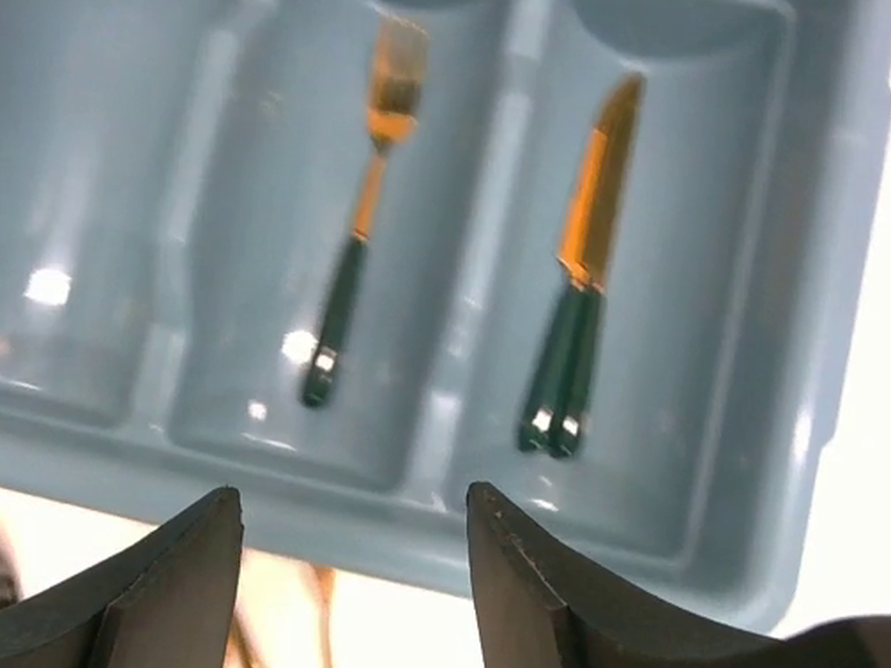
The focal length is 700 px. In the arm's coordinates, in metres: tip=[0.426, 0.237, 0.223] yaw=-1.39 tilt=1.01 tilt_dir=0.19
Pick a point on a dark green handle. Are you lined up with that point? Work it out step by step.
Dark green handle: pixel (322, 373)
Where the gripper would land if it went straight down: (370, 503)
Gap right in the image ~ -0.024 m
Gap up in the image ~ 0.062 m
Image right, in the arm's axes = (cos(yaw), sin(yaw)) = (cos(-1.39), sin(-1.39)) = (0.180, -0.984)
Image up, in the arm's axes = (-sin(yaw), cos(yaw)) = (0.984, 0.180)
Move = gap right * image right + gap up * image up = -0.024 * (0.180, -0.984) + 0.062 * (0.984, 0.180) = (0.057, 0.035) m
Target = tip + move = (0.426, 0.237) + (0.057, 0.035) = (0.483, 0.272) m
Length of the move = sqrt(0.057**2 + 0.035**2) = 0.067 m
Lined up (within 0.02 m)? 0.067 >= 0.02, so no
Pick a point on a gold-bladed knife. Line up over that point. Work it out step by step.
Gold-bladed knife: pixel (554, 417)
Where the gripper would land if it went straight down: (370, 503)
Gap right in the image ~ 0.085 m
Gap up in the image ~ 0.039 m
Image right, in the arm's axes = (cos(yaw), sin(yaw)) = (cos(-1.39), sin(-1.39)) = (0.180, -0.984)
Image up, in the arm's axes = (-sin(yaw), cos(yaw)) = (0.984, 0.180)
Move = gap right * image right + gap up * image up = 0.085 * (0.180, -0.984) + 0.039 * (0.984, 0.180) = (0.054, -0.077) m
Target = tip + move = (0.426, 0.237) + (0.054, -0.077) = (0.480, 0.160) m
Length of the move = sqrt(0.054**2 + (-0.077)**2) = 0.094 m
Lined up already (within 0.02 m)? 0.094 >= 0.02, so no
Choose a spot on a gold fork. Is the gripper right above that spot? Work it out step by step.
Gold fork: pixel (400, 46)
Where the gripper would land if it went straight down: (370, 503)
Gap right in the image ~ 0.016 m
Gap up in the image ~ 0.225 m
Image right, in the arm's axes = (cos(yaw), sin(yaw)) = (cos(-1.39), sin(-1.39)) = (0.180, -0.984)
Image up, in the arm's axes = (-sin(yaw), cos(yaw)) = (0.984, 0.180)
Move = gap right * image right + gap up * image up = 0.016 * (0.180, -0.984) + 0.225 * (0.984, 0.180) = (0.224, 0.025) m
Target = tip + move = (0.426, 0.237) + (0.224, 0.025) = (0.650, 0.262) m
Length of the move = sqrt(0.224**2 + 0.025**2) = 0.225 m
Lined up (within 0.02 m)? 0.225 >= 0.02, so no
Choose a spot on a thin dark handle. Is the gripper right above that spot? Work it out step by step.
Thin dark handle: pixel (557, 352)
Where the gripper would land if it went straight down: (370, 503)
Gap right in the image ~ 0.088 m
Gap up in the image ~ 0.070 m
Image right, in the arm's axes = (cos(yaw), sin(yaw)) = (cos(-1.39), sin(-1.39)) = (0.180, -0.984)
Image up, in the arm's axes = (-sin(yaw), cos(yaw)) = (0.984, 0.180)
Move = gap right * image right + gap up * image up = 0.088 * (0.180, -0.984) + 0.070 * (0.984, 0.180) = (0.085, -0.074) m
Target = tip + move = (0.426, 0.237) + (0.085, -0.074) = (0.511, 0.163) m
Length of the move = sqrt(0.085**2 + (-0.074)**2) = 0.113 m
Lined up (within 0.02 m)? 0.113 >= 0.02, so no
